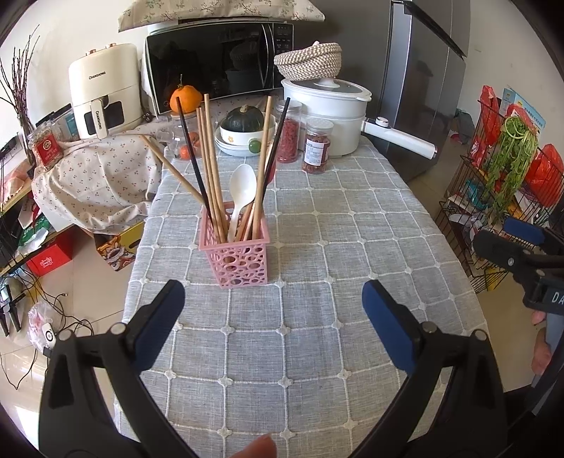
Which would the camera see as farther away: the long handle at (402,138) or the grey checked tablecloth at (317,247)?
the long handle
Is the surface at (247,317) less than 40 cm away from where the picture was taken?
yes
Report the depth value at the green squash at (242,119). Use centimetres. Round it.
about 48 cm
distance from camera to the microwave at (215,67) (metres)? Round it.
about 0.48 m
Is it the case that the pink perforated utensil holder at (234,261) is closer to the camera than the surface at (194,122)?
yes
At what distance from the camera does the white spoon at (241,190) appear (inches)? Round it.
about 10 in
